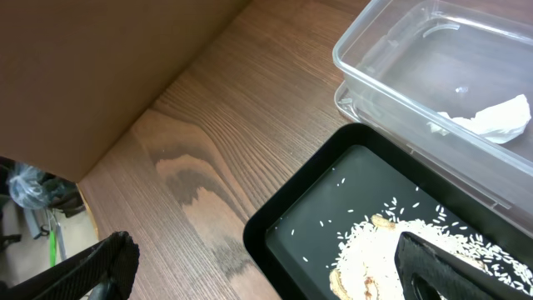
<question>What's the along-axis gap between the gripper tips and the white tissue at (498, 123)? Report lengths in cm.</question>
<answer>about 16.4 centimetres</answer>
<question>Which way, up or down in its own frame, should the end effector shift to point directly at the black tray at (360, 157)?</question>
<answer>down</answer>
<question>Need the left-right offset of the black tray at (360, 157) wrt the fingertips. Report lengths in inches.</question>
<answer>4.3 inches to the right</answer>
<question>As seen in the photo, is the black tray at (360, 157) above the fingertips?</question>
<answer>yes</answer>
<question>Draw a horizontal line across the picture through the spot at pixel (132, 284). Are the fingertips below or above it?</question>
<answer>above</answer>
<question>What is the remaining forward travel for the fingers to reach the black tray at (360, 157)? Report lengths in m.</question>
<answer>about 0.212 metres</answer>
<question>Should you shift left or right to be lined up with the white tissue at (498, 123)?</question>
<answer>right</answer>
